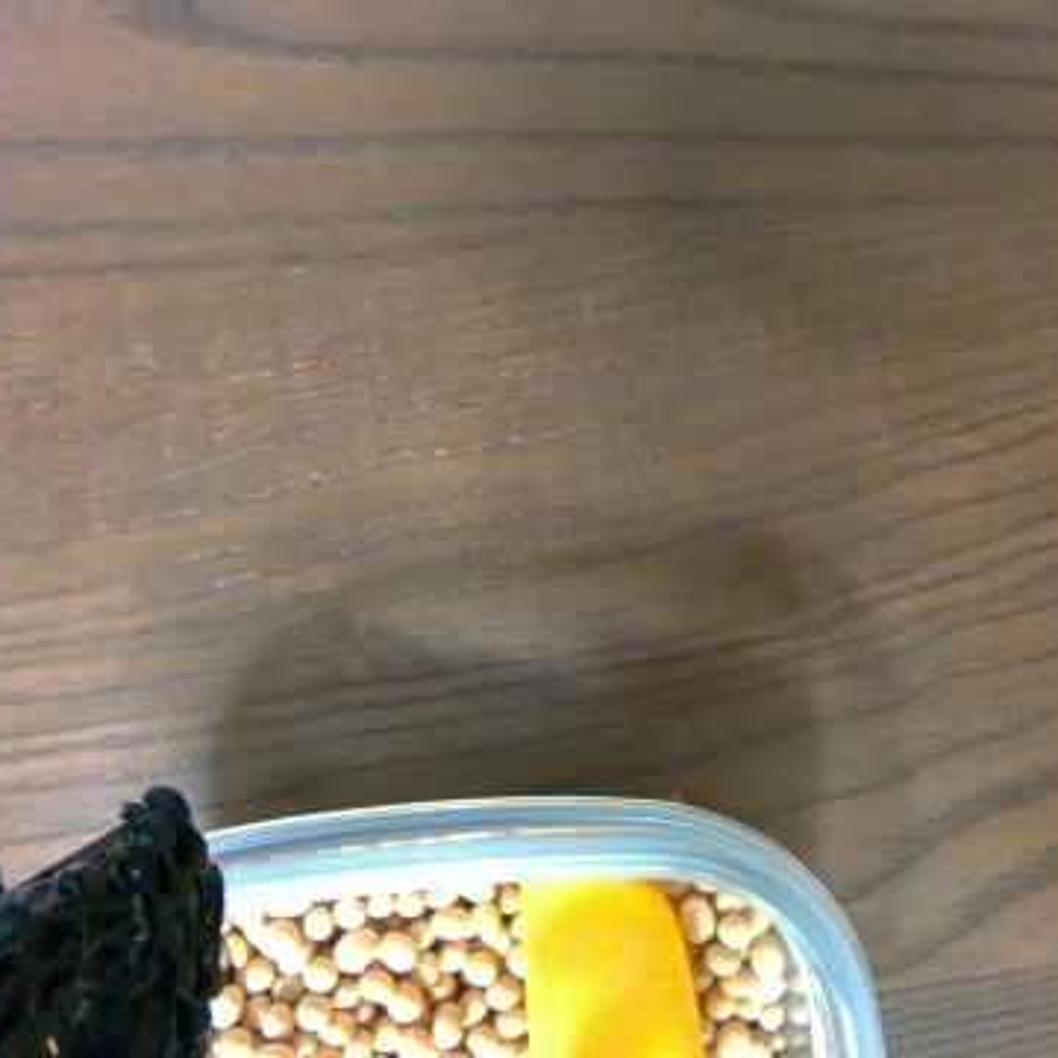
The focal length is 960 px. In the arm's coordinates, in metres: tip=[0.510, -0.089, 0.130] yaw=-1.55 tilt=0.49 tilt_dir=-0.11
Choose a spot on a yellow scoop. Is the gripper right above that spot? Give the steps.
Yellow scoop: pixel (606, 959)
Spot straight below the gripper: (625, 700)
Gap right in the image ≈ -0.004 m
Gap up in the image ≈ -0.037 m
Image right, in the arm's axes = (cos(yaw), sin(yaw)) = (cos(-1.55), sin(-1.55)) = (0.021, -1.000)
Image up, in the arm's axes = (-sin(yaw), cos(yaw)) = (1.000, 0.021)
Move = gap right · image right + gap up · image up = -0.004 · (0.021, -1.000) + (-0.037) · (1.000, 0.021) = (-0.037, 0.003) m
New position = tip + move = (0.510, -0.089) + (-0.037, 0.003) = (0.473, -0.086) m
Distance to move = √((-0.037)² + 0.003²) = 0.037 m
Lined up (within 0.02 m)? 0.037 ≥ 0.02, so no
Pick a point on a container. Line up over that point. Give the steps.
Container: pixel (515, 839)
Spot straight below the gripper: (625, 700)
Gap right in the image ≈ -0.019 m
Gap up in the image ≈ -0.015 m
Image right, in the arm's axes = (cos(yaw), sin(yaw)) = (cos(-1.55), sin(-1.55)) = (0.021, -1.000)
Image up, in the arm's axes = (-sin(yaw), cos(yaw)) = (1.000, 0.021)
Move = gap right · image right + gap up · image up = -0.019 · (0.021, -1.000) + (-0.015) · (1.000, 0.021) = (-0.015, 0.019) m
New position = tip + move = (0.510, -0.089) + (-0.015, 0.019) = (0.495, -0.070) m
Distance to move = √((-0.015)² + 0.019²) = 0.024 m
Lined up to begin with (within 0.02 m)? 0.024 ≥ 0.02, so no
